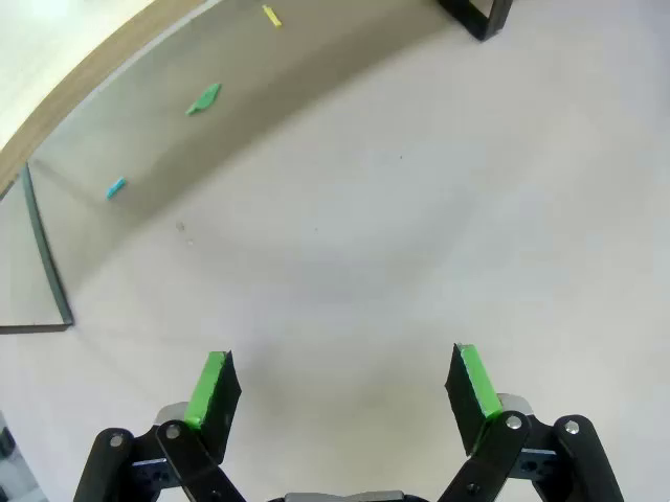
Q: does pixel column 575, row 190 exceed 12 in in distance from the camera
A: no
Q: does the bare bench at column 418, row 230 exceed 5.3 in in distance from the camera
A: yes
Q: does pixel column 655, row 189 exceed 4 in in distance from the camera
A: yes
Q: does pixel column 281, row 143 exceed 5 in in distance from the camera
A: yes
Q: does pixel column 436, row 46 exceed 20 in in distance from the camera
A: no
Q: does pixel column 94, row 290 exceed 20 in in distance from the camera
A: no
